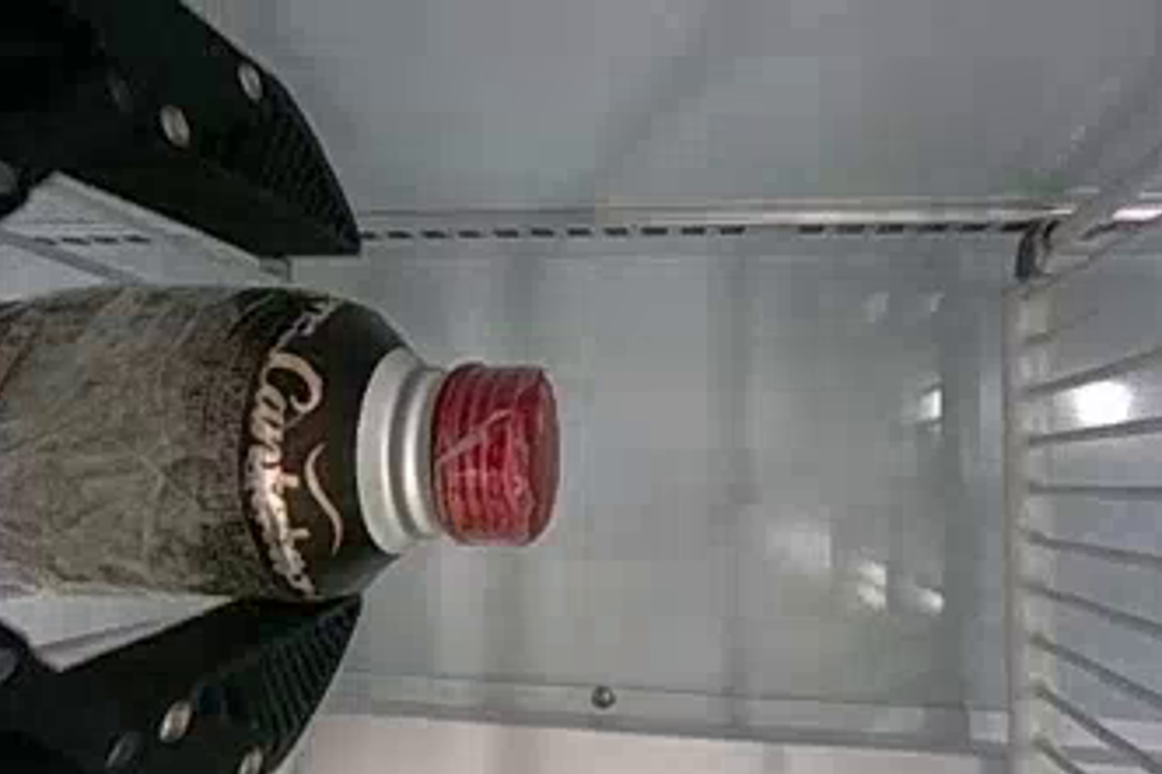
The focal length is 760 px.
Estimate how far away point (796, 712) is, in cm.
28.8
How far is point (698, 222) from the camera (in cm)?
27.1
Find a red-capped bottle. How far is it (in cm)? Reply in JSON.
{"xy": [236, 446], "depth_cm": 13.5}
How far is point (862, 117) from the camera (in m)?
0.199
